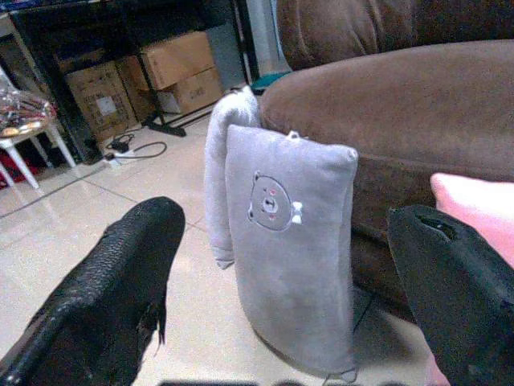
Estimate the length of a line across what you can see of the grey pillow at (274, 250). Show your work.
True size ≈ 19.7 cm
Edge pixels: (233, 250), (350, 252)
Size in the image = √((350 - 233)² + (252 - 250)²) = 117 px
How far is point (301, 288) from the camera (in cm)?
48.4
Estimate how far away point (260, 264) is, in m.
0.510
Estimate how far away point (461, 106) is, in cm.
42.0
